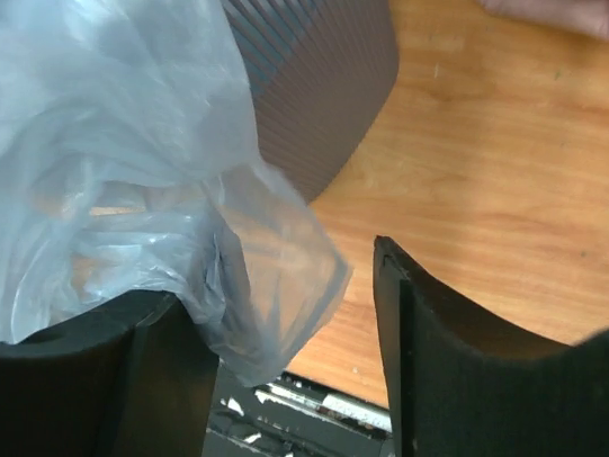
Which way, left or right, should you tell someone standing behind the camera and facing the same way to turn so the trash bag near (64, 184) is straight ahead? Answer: left
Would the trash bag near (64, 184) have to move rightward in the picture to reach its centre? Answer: yes
